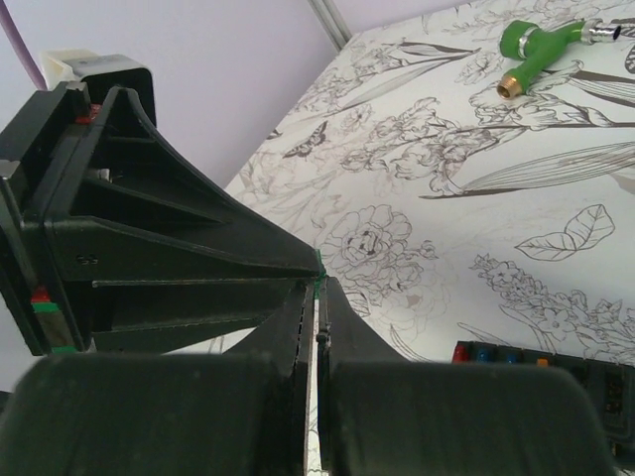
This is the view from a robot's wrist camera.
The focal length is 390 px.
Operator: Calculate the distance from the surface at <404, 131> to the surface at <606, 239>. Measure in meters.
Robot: Just about 0.271 meters.
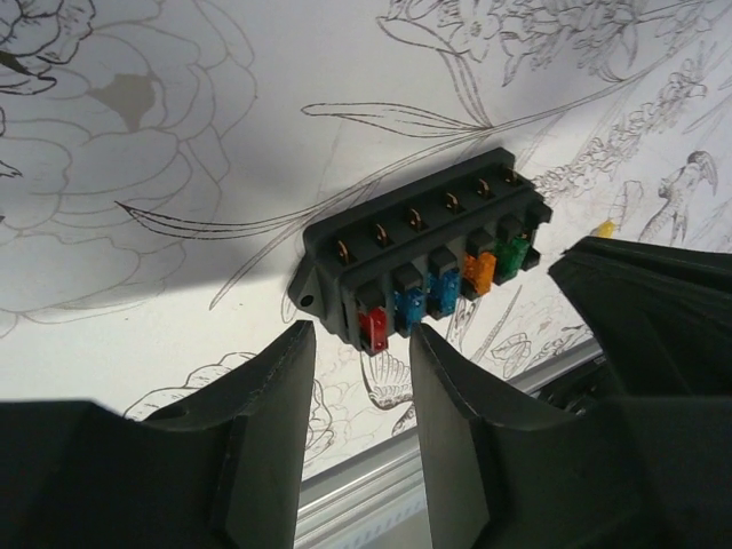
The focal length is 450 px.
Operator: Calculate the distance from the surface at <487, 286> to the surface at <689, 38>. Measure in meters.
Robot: Just about 0.166 meters.
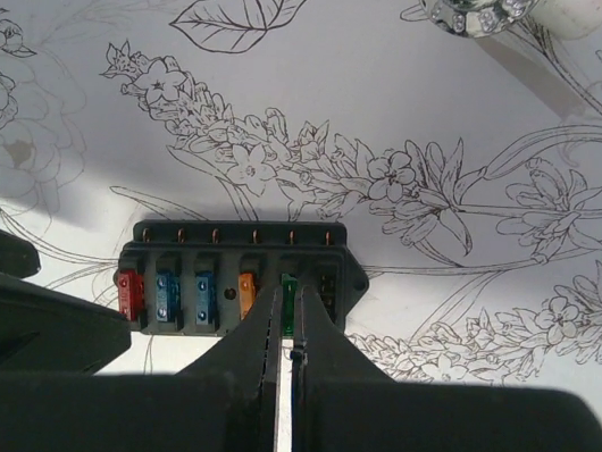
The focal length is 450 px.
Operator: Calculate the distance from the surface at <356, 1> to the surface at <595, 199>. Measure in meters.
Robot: Just about 0.133 meters.
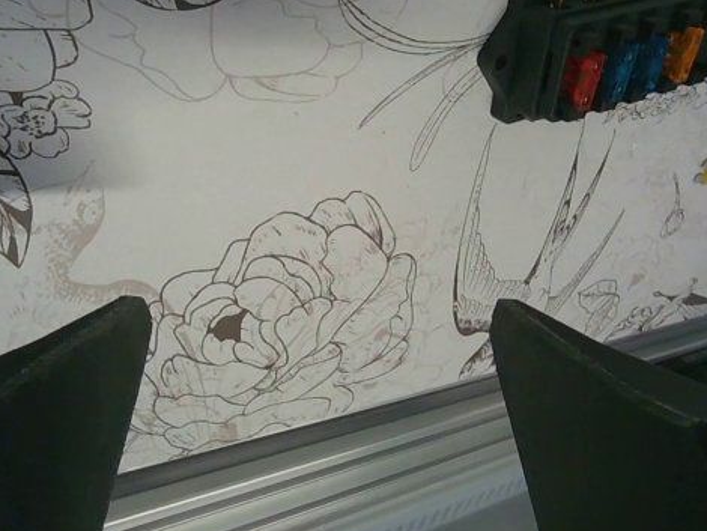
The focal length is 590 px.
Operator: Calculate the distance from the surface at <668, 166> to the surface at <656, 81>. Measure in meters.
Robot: Just about 0.129 meters.
